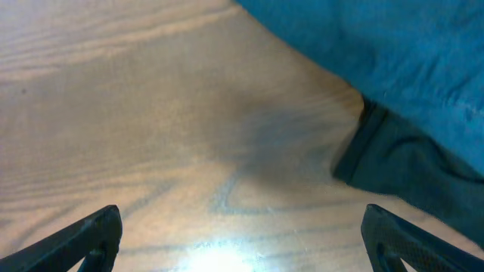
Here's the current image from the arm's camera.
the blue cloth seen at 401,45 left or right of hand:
right
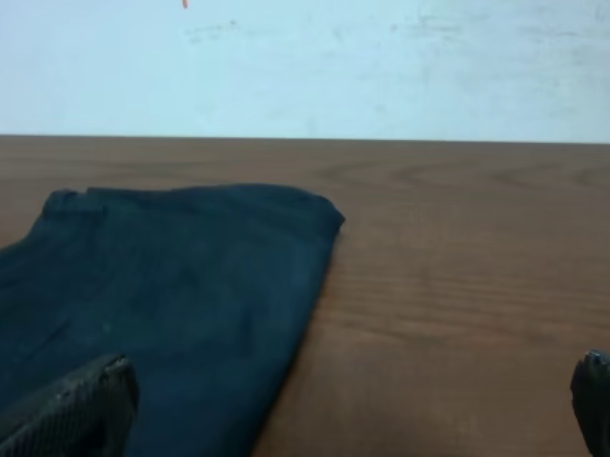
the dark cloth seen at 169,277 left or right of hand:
left
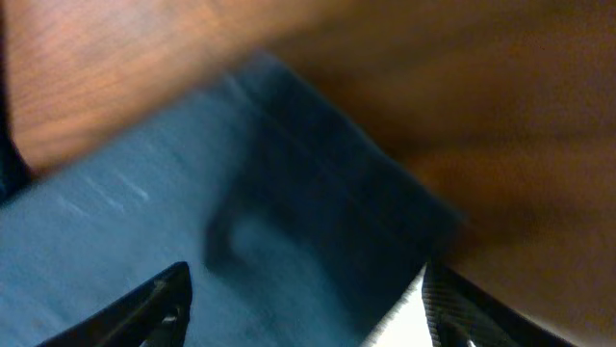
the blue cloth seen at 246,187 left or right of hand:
left
